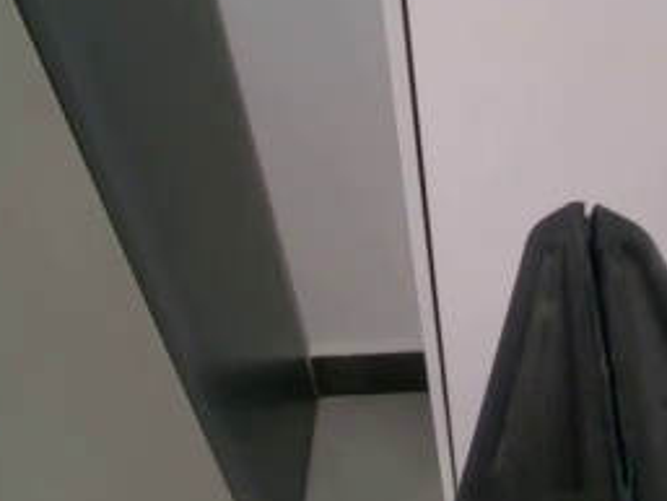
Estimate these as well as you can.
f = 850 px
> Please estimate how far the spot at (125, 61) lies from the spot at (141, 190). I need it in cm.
8.0 cm
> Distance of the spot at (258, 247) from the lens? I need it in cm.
84.9 cm
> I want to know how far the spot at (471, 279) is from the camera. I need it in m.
0.553 m
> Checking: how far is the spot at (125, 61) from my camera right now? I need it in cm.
56.4 cm
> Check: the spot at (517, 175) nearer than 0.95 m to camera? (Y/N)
Y
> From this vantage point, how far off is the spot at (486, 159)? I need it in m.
0.485 m
